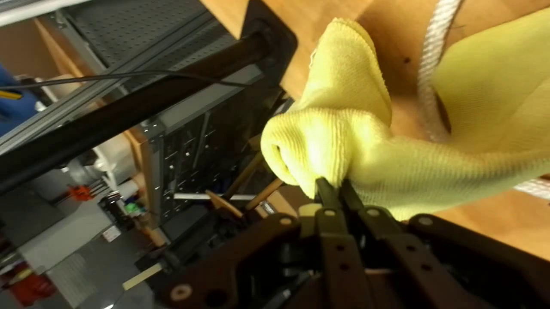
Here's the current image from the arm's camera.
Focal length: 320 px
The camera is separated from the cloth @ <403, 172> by 159 millimetres.
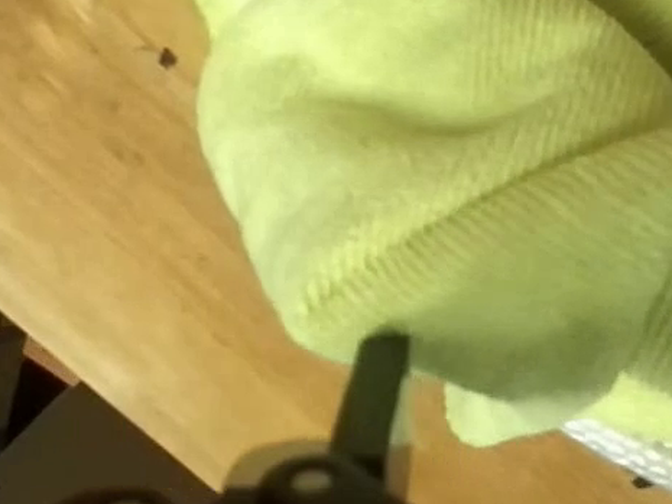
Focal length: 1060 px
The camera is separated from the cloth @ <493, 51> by 168 millimetres.
